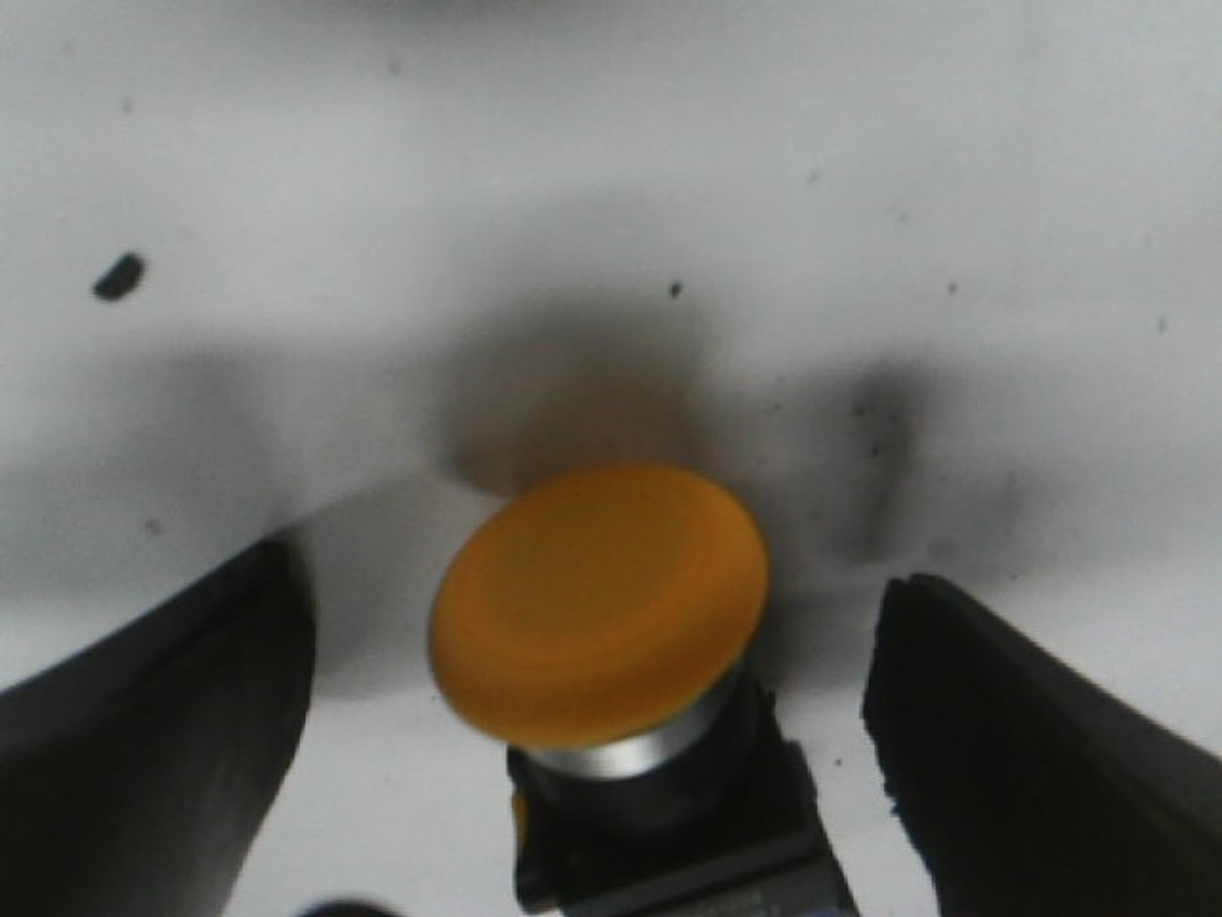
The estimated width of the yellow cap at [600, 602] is 3.8 cm.
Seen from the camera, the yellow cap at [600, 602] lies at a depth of 9.8 cm.
